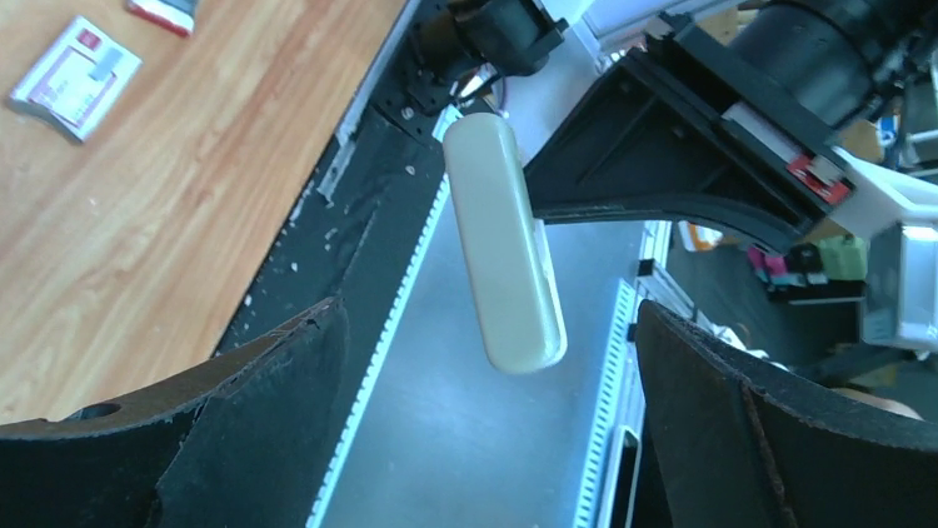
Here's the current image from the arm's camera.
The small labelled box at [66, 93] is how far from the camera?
31.5 cm

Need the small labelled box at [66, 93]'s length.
6.5 cm

